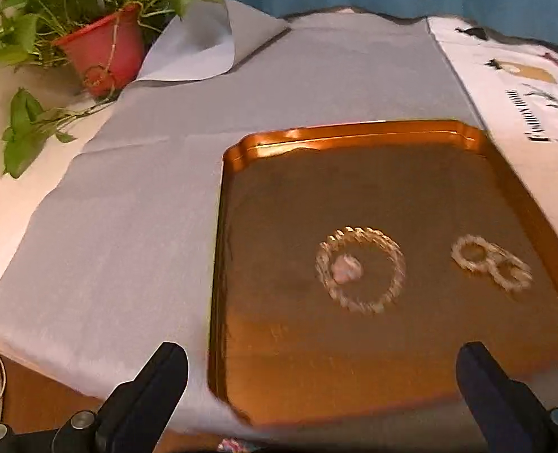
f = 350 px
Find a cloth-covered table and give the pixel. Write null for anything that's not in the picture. <109, 225>
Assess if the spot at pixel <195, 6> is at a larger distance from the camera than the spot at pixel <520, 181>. yes
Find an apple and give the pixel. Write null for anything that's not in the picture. null
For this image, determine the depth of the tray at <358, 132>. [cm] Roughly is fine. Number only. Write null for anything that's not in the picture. 32
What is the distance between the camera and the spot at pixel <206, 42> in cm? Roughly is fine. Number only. 53
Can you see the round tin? no
